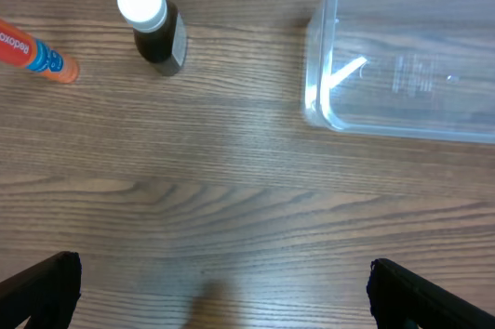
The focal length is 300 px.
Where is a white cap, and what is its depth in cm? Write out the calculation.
Pixel: (142, 7)
Edge pixels: (122, 13), (166, 13)
Size in the image = 166 - 122 = 44 px
Physical size ≈ 2.8 cm
Depth = focal length · physical size / size in the image = 300 · 2.8 / 44 = 19.1 cm
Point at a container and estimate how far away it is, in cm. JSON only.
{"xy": [413, 55], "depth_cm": 30.1}
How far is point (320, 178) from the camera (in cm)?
31.1
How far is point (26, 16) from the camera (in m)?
0.304
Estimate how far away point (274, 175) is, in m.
0.311
